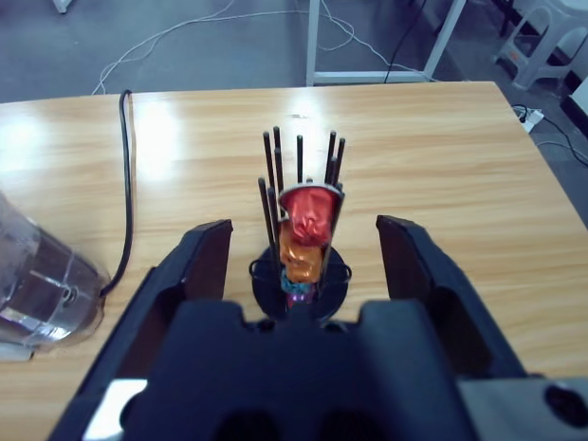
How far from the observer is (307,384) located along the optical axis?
4.4 cm

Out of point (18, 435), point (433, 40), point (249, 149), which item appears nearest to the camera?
point (18, 435)

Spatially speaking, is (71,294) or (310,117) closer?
(71,294)

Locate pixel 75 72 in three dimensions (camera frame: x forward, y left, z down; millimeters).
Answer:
(1786, 1353, -916)

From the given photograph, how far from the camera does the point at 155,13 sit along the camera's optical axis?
215.9 centimetres

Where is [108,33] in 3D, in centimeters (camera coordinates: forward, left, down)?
(201.3, 128.8, -129.8)

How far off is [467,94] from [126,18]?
100.86 inches

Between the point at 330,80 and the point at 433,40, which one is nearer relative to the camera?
the point at 330,80

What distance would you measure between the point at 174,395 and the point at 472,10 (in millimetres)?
3161

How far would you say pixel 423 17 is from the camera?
2146 mm

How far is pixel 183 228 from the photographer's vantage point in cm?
36.3

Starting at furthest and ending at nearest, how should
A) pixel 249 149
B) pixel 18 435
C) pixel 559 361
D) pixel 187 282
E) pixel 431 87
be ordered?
pixel 431 87
pixel 249 149
pixel 559 361
pixel 18 435
pixel 187 282

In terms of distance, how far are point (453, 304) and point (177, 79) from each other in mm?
2031

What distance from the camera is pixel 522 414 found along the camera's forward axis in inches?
1.57

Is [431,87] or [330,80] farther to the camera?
[330,80]

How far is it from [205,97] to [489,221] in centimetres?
47.9

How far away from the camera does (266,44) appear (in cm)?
196.4

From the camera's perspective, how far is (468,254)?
34.5 centimetres

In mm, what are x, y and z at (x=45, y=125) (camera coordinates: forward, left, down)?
(458, 398, -152)

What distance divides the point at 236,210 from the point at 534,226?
39.8 cm

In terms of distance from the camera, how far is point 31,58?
6.155 feet

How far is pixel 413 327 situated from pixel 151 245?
0.359 m

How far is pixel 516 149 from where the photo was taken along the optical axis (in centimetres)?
43.9
